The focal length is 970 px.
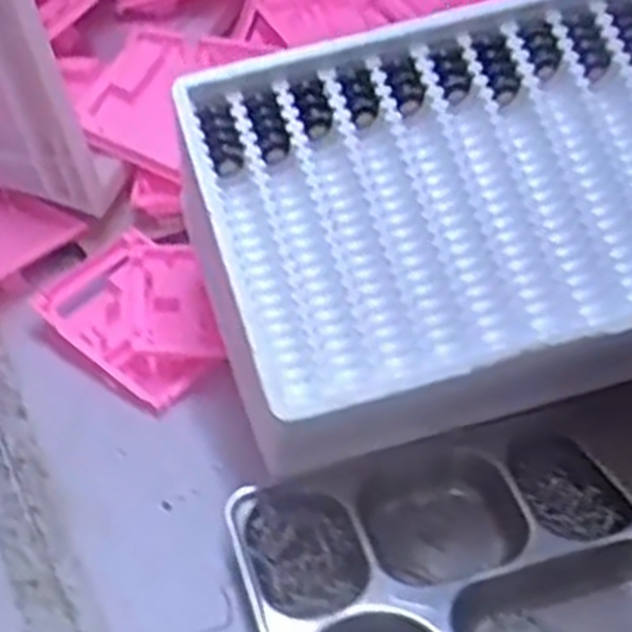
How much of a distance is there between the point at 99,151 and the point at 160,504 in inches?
14.09

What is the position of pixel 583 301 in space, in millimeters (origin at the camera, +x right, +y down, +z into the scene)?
(175, -8, 654)

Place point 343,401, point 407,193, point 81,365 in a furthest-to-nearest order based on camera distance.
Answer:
point 81,365 → point 407,193 → point 343,401

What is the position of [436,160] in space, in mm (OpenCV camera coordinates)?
(82, -105, 684)

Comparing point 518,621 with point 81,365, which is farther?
point 81,365

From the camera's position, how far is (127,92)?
922 millimetres

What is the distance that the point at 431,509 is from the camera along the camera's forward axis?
2.279ft

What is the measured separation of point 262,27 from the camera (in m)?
1.07

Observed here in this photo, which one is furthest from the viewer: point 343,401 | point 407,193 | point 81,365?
point 81,365

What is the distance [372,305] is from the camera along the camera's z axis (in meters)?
0.65

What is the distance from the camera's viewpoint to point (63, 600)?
0.64 m

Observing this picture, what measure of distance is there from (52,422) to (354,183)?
0.31 metres

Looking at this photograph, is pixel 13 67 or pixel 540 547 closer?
pixel 540 547

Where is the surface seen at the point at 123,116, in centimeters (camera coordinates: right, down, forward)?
(-17.9, -18.4, 91.6)

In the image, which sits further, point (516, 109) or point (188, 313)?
point (188, 313)

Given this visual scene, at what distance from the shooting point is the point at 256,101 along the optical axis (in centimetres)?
68.6

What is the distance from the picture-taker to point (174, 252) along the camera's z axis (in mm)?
870

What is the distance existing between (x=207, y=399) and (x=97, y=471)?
10.3 cm

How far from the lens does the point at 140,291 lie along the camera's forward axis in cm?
83.4

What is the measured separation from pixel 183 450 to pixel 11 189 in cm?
33.6

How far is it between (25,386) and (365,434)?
30.2 cm

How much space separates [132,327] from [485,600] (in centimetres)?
35.9

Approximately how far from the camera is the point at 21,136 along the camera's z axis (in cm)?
85.4
